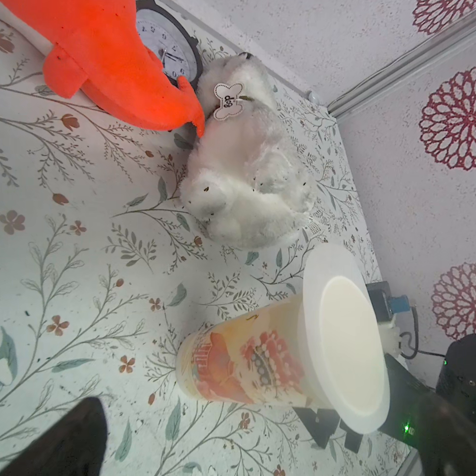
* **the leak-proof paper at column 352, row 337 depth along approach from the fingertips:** 4.5 inches.
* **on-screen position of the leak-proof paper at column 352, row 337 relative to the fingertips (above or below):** Above.
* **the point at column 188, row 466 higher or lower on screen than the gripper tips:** Lower.
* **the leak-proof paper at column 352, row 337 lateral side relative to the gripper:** Right.
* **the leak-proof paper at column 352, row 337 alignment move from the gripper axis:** Right by 2.3 inches and down by 3.3 inches.
